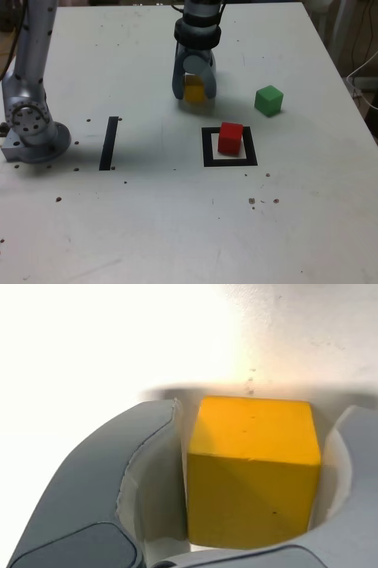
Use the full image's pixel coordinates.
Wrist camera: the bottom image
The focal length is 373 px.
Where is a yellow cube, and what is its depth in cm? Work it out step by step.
Pixel: (253, 471)
Edges: (186, 469), (318, 477)
Size in pixels = √((318 − 186)² + (477 − 469)²) = 132 px
Physical size ≈ 3.9 cm
Distance from the camera = focal length × physical size / size in pixels = 373 × 3.9 / 132 = 11.0 cm
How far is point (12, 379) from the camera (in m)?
0.158
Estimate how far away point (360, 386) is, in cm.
13.2
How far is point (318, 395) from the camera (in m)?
0.137
